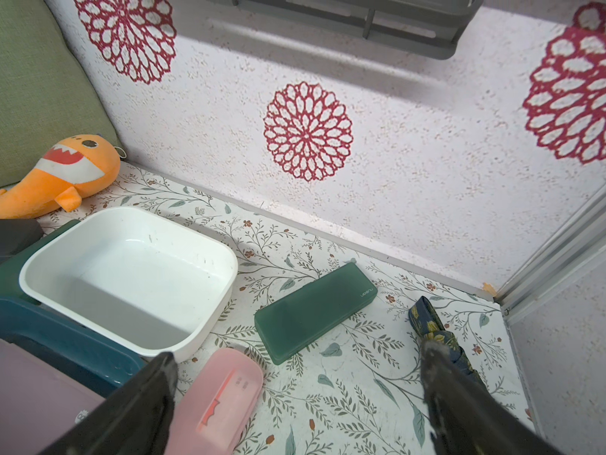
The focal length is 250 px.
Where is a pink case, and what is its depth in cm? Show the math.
Location: (212, 413)
Edge pixels: (185, 395), (245, 423)
Size in the image = √((245 − 185)² + (423 − 395)²) = 66 px
Physical size ≈ 7.7 cm
Distance = focal length × physical size ÷ size in the image = 250 × 7.7 ÷ 66 = 29.2 cm
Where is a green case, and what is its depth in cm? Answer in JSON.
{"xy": [291, 323], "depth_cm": 36.8}
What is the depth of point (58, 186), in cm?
43.5
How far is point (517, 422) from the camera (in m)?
0.063
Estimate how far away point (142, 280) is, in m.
0.393
